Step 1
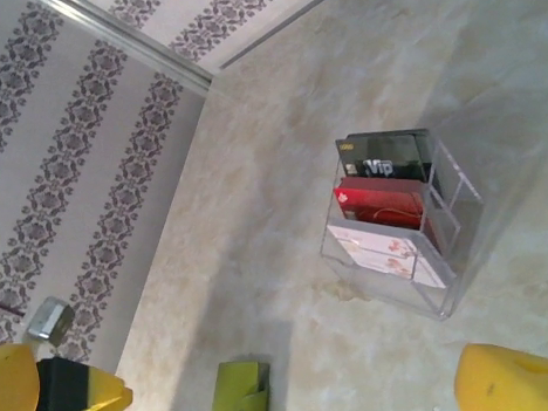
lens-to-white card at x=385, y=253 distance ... 14.2 inches
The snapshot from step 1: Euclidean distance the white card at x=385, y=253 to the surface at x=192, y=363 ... 13.5 inches
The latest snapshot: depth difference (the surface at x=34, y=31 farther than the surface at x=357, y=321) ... 16.3 inches
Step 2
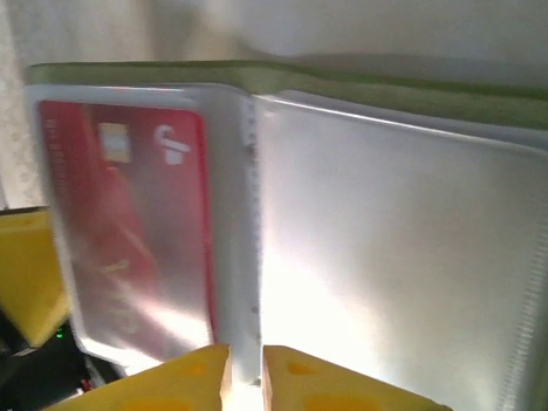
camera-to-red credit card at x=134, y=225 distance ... 5.1 inches
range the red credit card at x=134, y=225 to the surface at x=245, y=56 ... 2.2 inches
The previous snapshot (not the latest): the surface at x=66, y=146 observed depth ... 32.8 inches
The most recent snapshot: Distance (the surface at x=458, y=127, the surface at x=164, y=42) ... 4.1 inches
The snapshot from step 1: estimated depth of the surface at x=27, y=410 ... 3.5 inches
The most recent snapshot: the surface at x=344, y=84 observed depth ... 3.7 inches
